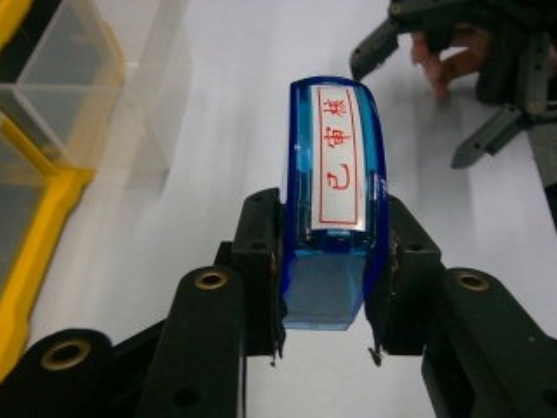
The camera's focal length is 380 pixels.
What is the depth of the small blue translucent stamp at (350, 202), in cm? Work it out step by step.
Real size ≈ 2.2 cm
Edge pixels: (286, 202), (387, 202)
Size in the image = 387 − 286 = 101 px
Depth = focal length × real size / size in the image = 380 × 2.2 / 101 = 8.3 cm
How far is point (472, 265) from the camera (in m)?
0.26
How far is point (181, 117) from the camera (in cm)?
31.5
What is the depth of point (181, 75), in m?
0.31
